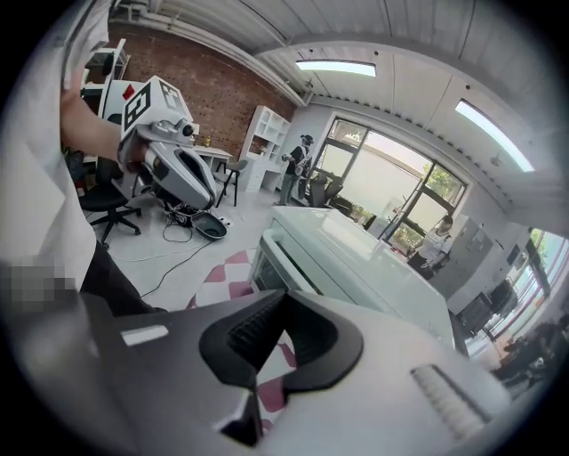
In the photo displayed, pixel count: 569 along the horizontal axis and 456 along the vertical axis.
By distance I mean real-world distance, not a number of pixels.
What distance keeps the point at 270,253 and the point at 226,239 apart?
1578 mm

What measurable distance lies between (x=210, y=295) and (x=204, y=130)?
3141 mm

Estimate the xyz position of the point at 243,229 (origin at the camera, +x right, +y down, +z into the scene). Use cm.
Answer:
(-62.3, 5.8, 187.3)

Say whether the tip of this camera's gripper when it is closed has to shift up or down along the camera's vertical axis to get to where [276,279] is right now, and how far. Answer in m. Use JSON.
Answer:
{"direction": "down", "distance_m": 0.075}

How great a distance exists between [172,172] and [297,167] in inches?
105.68

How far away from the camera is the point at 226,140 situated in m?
2.588

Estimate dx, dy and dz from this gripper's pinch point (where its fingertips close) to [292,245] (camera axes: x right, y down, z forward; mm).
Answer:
(16, -20, 115)

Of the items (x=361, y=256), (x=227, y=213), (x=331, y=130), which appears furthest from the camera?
(x=331, y=130)

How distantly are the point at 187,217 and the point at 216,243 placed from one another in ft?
1.676

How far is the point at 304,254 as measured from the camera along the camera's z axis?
204mm

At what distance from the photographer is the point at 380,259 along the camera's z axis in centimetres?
22.6

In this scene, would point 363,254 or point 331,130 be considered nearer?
point 363,254

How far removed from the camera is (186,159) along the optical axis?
149 millimetres

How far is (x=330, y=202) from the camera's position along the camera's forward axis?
8.390 ft

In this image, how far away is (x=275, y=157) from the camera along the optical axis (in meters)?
3.608

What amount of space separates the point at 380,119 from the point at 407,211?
2.114m

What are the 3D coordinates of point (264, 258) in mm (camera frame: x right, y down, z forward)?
(-52, 79, 308)

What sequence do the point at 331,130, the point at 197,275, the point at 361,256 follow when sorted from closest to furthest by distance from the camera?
the point at 361,256
the point at 197,275
the point at 331,130

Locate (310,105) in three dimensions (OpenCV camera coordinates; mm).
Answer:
(678, -3360, 3004)

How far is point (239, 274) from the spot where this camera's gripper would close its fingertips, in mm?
346

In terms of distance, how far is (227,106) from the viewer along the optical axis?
211.4 centimetres

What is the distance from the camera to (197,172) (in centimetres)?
16.0

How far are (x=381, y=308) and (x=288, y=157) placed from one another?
2.750 meters

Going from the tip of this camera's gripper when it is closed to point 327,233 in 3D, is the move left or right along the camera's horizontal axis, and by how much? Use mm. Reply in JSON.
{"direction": "right", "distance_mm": 81}

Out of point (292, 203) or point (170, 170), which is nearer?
point (170, 170)

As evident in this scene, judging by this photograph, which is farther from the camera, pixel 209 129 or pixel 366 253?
pixel 209 129

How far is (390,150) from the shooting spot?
2.387 m
